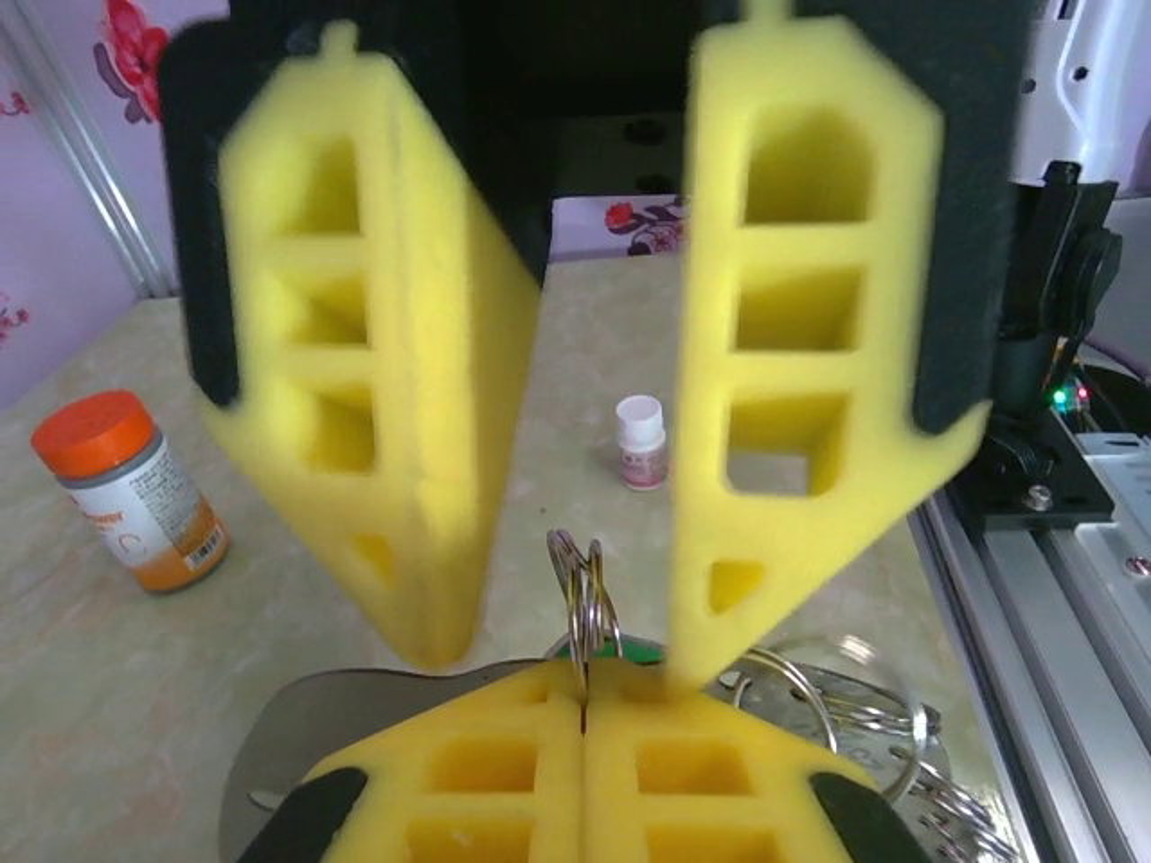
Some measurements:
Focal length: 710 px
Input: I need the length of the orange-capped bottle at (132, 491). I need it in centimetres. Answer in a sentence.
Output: It measures roughly 11.5cm.
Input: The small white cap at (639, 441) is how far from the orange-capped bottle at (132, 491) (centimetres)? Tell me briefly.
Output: approx 26.7cm
